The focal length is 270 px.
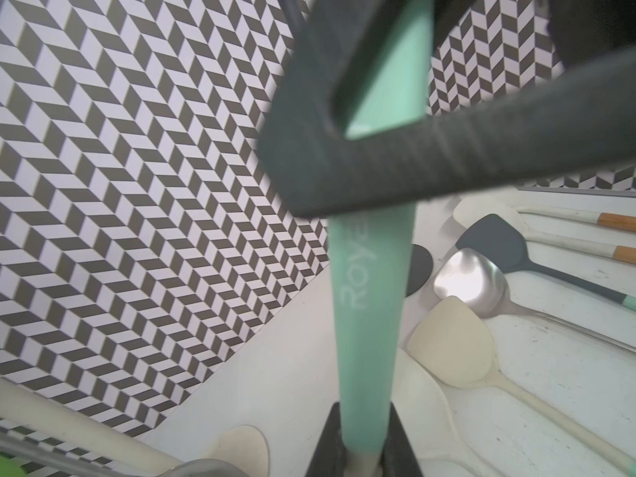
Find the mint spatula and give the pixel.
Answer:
(369, 289)

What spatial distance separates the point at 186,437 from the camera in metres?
0.42

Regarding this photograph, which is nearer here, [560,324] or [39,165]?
[560,324]

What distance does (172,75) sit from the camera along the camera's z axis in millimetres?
434

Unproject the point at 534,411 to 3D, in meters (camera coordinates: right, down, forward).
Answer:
(0.212, 0.159, 0.231)

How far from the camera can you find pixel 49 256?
40.3cm

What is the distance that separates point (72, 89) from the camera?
0.39 m

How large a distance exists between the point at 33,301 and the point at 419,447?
0.53 m

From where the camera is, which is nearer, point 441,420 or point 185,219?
point 441,420

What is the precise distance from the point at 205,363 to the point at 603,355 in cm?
59.8

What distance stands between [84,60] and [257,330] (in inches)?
17.59

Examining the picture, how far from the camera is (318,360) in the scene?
409 millimetres

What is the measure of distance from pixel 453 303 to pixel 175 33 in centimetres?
52.4

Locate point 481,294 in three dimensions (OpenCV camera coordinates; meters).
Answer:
(0.213, 0.068, 0.322)

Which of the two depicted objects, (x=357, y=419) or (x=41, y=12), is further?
(x=41, y=12)

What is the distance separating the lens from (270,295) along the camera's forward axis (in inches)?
22.84

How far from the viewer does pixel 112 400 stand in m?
0.47

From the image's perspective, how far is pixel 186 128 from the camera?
45.5 cm
